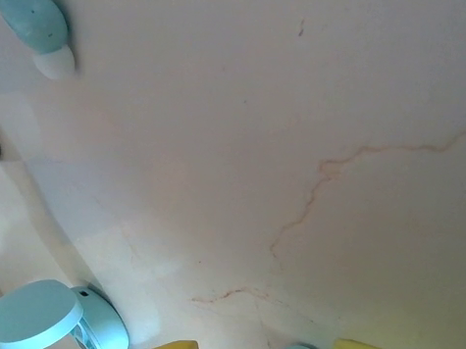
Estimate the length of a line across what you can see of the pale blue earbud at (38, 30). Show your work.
Physical span ~ 1.4 cm
Edge pixels: (23, 41), (62, 13)
Span in the image = sqrt((62 - 23)**2 + (41 - 13)**2) = 48 px
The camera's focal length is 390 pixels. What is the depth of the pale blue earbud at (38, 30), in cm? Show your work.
Distance from the camera = focal length * physical span / span in the image = 390 * 1.4 / 48 = 11.4 cm
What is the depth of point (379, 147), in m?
0.063
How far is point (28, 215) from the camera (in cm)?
26.4
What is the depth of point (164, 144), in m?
0.108
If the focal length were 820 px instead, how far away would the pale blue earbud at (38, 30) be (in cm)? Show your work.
Distance from the camera = focal length * physical span / span in the image = 820 * 1.4 / 48 = 23.9 cm
